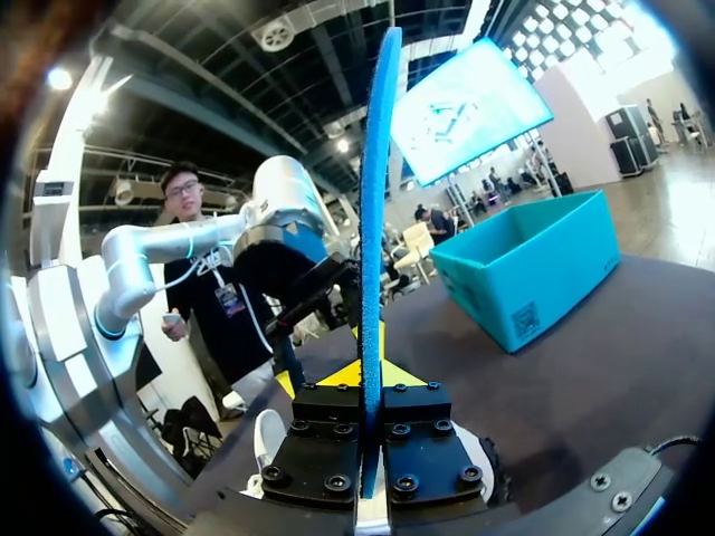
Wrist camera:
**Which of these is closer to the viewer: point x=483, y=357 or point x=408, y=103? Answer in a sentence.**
Of point x=483, y=357 and point x=408, y=103, nearest the camera position is point x=483, y=357.

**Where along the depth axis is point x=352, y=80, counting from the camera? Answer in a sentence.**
From the look of it, point x=352, y=80 is 12.6 feet from the camera.

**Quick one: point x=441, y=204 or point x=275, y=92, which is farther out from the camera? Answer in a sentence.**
Between point x=275, y=92 and point x=441, y=204, the greater distance from the camera belongs to point x=441, y=204.

